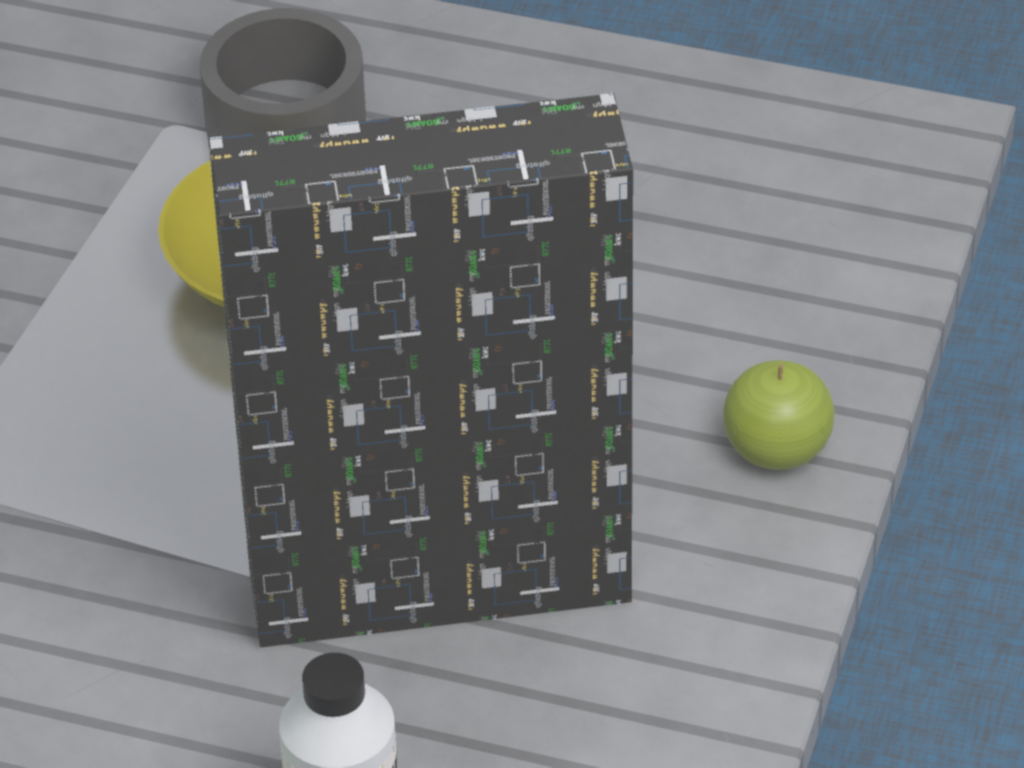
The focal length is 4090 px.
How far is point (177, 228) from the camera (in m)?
2.32
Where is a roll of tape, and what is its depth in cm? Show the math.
Position in the image: (278, 58)
Opposite edges: (201, 77), (362, 59)
Size in the image = √((362 − 201)² + (77 − 59)²) = 162 px
Actual size ≈ 9.4 cm
Distance from the camera = focal length × actual size / size in the image = 4090 × 9.4 / 162 = 237.3 cm
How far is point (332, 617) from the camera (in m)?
2.12
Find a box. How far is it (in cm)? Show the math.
Position in the image: (431, 365)
Opposite edges: (232, 390), (632, 351)
Size in the image = √((632 − 232)² + (390 − 351)²) = 402 px
Actual size ≈ 19.8 cm
Distance from the camera = focal length × actual size / size in the image = 4090 × 19.8 / 402 = 201.4 cm
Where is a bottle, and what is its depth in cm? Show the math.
Position in the image: (337, 719)
Opposite edges: (283, 710), (391, 710)
Size in the image = 391 − 283 = 108 px
Actual size ≈ 5.2 cm
Distance from the camera = focal length × actual size / size in the image = 4090 × 5.2 / 108 = 196.9 cm
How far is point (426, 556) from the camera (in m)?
2.10
